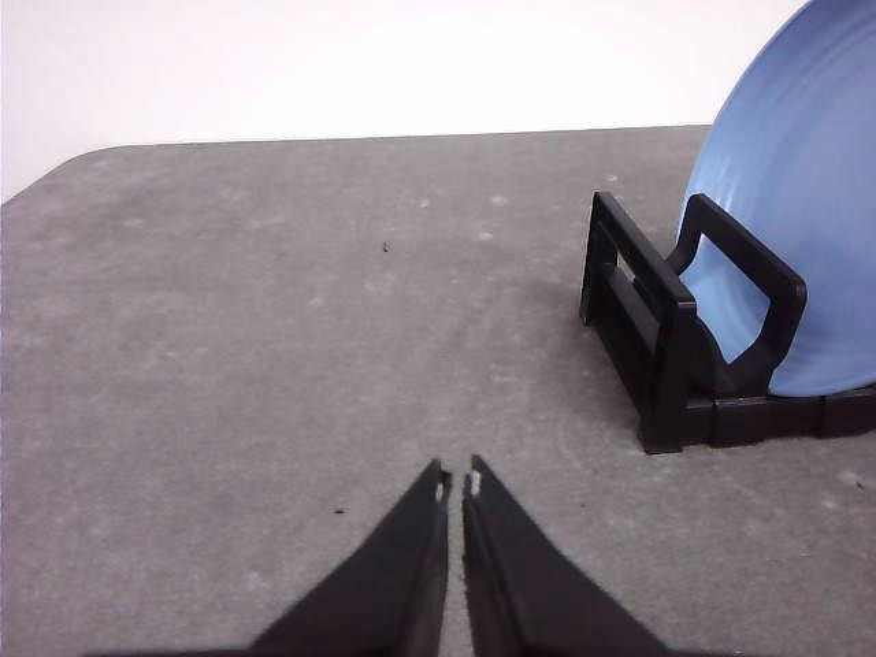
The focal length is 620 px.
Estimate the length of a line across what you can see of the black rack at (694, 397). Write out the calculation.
True span ≈ 12.1 cm
Edges: (714, 203), (736, 444)
Span in pixels = √((736 − 714)² + (444 − 203)²) = 242 px
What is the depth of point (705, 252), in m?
0.339
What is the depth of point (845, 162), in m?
0.300
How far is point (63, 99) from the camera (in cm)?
67.0
